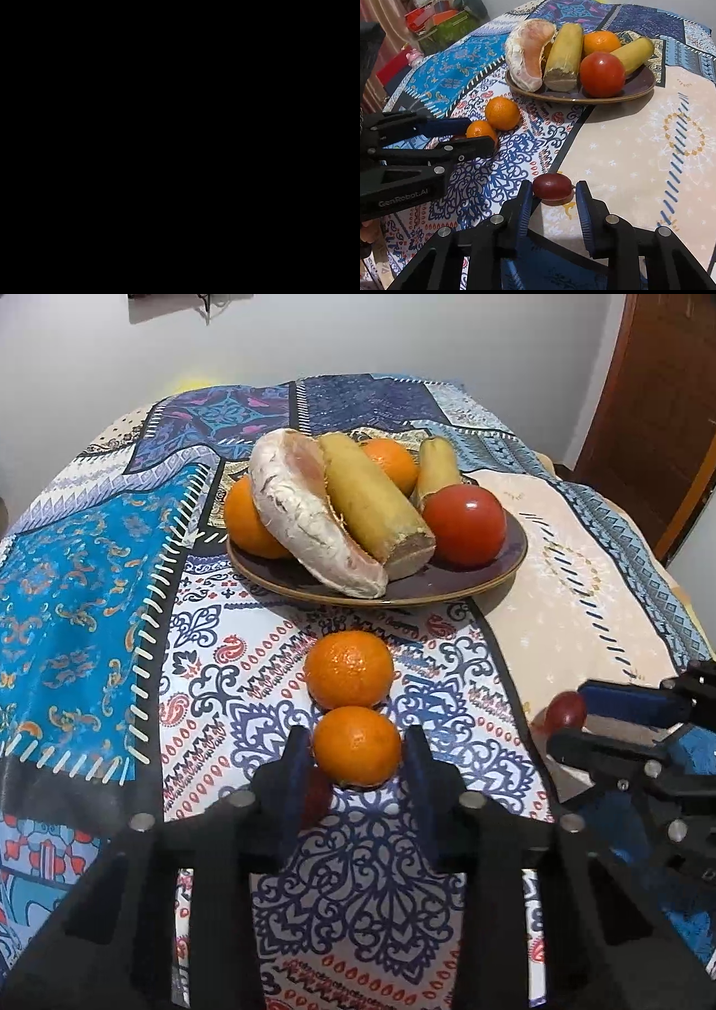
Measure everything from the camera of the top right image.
Prompt: Depth to the dark plate seen at (645, 89), please. In cm, please. Format: JSON
Response: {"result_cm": 14.6}

Prompt: Between point (666, 147) and point (438, 64), which is nearer the lens? Format: JSON
Response: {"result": "point (666, 147)"}

Prompt: How much distance separates the camera from point (625, 272), in cm? Format: JSON
Response: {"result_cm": 4.3}

